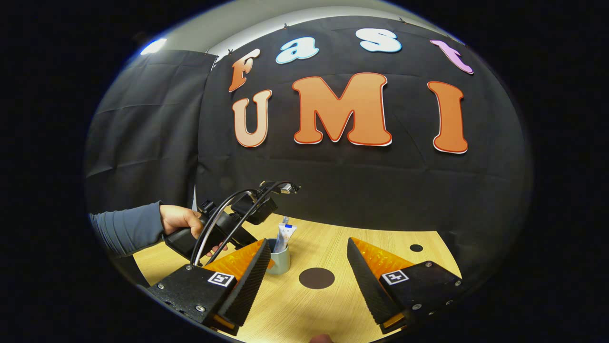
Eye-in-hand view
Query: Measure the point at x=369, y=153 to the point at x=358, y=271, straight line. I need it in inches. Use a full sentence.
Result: Going straight from the point at x=369, y=153 to the point at x=358, y=271 covers 17.2 inches.
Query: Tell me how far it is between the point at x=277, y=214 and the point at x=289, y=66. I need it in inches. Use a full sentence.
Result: The point at x=277, y=214 and the point at x=289, y=66 sit about 31.5 inches from each other.
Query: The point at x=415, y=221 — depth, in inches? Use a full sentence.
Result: The picture puts the point at x=415, y=221 at a depth of 17.2 inches.
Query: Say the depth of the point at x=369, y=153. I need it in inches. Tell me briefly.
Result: The depth at the point at x=369, y=153 is 18.2 inches.
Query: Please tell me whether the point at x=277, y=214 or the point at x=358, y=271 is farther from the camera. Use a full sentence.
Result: Comparing how far the point at x=277, y=214 and the point at x=358, y=271 are from the camera, the farther is the point at x=277, y=214.
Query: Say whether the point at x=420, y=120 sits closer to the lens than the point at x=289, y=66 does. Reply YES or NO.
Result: YES
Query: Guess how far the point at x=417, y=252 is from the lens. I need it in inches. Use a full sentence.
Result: The estimated depth of the point at x=417, y=252 from the camera is 13.1 inches.
